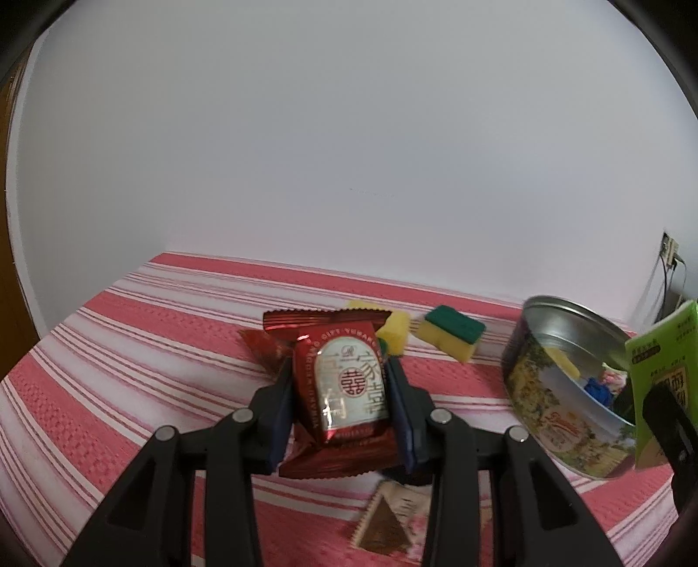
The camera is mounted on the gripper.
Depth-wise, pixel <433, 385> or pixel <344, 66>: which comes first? pixel <433, 385>
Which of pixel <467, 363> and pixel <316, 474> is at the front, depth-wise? pixel <316, 474>
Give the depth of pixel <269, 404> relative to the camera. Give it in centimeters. about 8.4 centimeters
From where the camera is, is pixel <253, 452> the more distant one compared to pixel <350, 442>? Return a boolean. false
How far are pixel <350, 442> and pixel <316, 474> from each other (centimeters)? about 2.2 centimeters
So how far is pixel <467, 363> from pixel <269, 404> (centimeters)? about 26.3 centimeters
